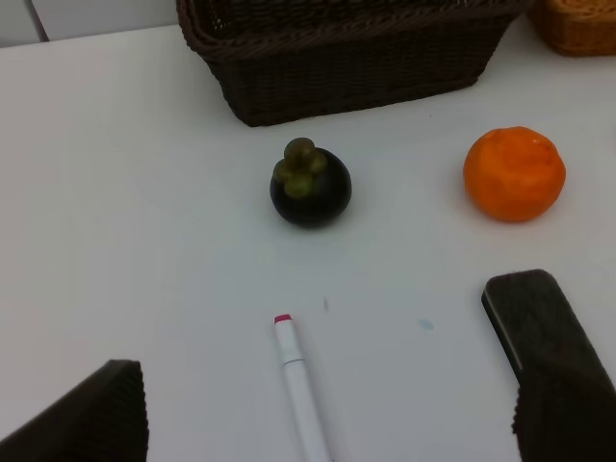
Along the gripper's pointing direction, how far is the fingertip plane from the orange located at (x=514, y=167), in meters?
0.286 m.

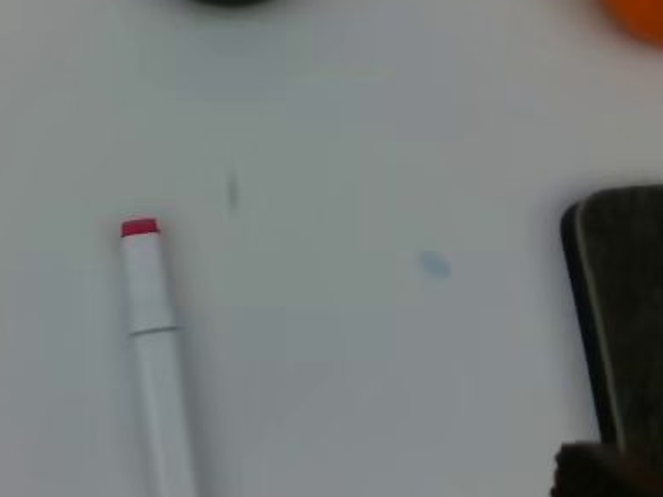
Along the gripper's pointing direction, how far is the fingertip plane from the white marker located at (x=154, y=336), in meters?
0.159 m.

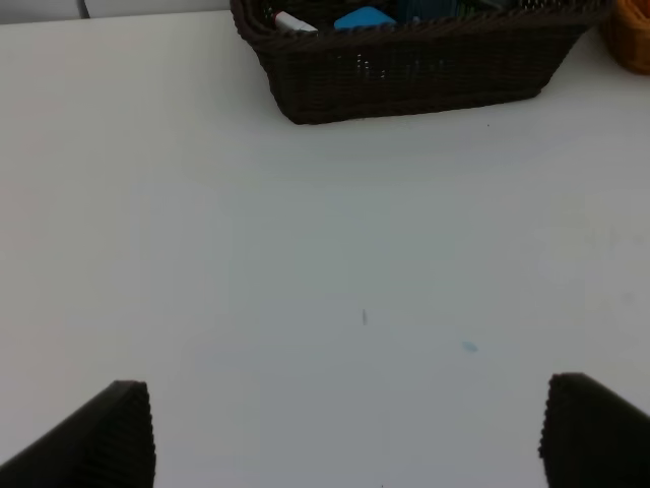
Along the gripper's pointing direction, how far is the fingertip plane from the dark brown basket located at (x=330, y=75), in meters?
0.375 m.

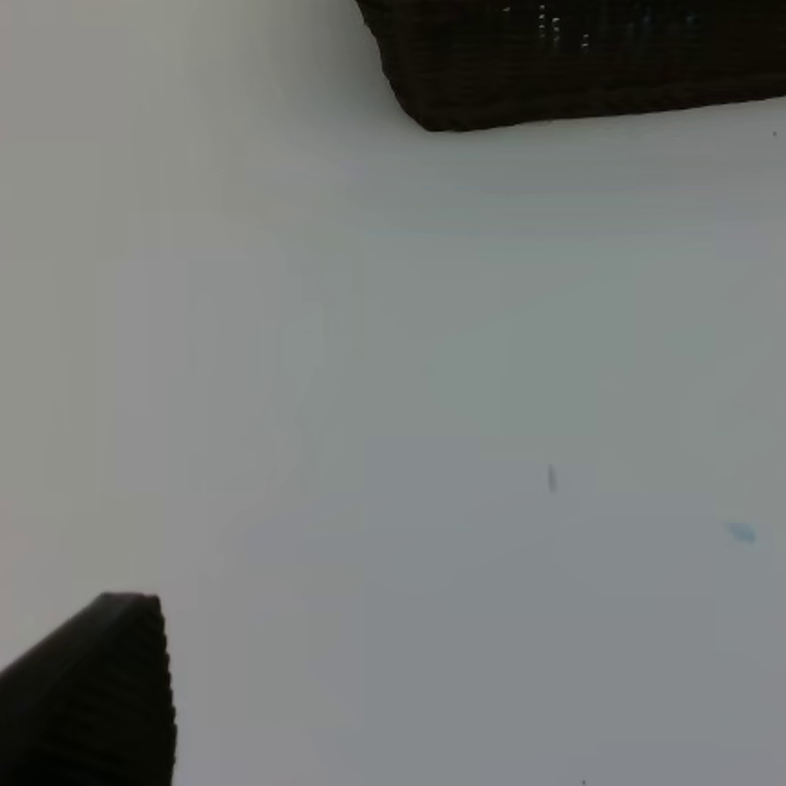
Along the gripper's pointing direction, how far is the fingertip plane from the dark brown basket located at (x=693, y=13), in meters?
0.384 m.

